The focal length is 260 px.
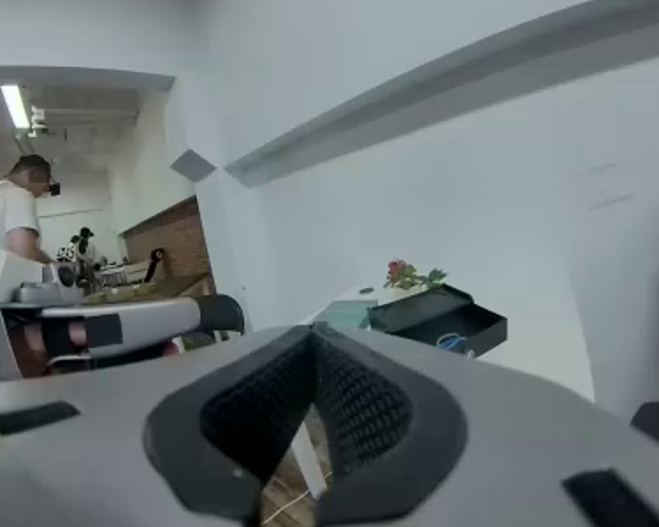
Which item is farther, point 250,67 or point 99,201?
point 99,201

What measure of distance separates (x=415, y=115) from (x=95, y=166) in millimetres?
5533

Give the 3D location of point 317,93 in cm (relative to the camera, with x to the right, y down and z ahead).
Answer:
(-4.0, -62.3, 85.0)

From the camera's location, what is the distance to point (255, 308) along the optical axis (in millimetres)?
1540

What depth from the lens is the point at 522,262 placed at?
30.78 inches

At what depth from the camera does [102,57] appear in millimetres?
845

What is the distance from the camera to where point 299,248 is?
1.385 meters

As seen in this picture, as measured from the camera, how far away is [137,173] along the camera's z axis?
2711 millimetres

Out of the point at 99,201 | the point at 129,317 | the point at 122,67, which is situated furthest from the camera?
the point at 99,201

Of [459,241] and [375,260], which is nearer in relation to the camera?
[459,241]

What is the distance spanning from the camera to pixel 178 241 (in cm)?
257.6

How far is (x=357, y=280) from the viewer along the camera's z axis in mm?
1214

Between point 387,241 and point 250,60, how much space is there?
42.41 inches

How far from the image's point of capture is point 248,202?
149.2 centimetres

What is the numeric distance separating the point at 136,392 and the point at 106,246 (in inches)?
230.09

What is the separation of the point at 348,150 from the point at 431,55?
50.6 cm

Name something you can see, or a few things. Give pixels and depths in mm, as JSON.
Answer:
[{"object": "box", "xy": [441, 320], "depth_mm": 639}]

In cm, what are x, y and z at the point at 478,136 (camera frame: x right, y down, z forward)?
(48.7, -38.1, 72.5)
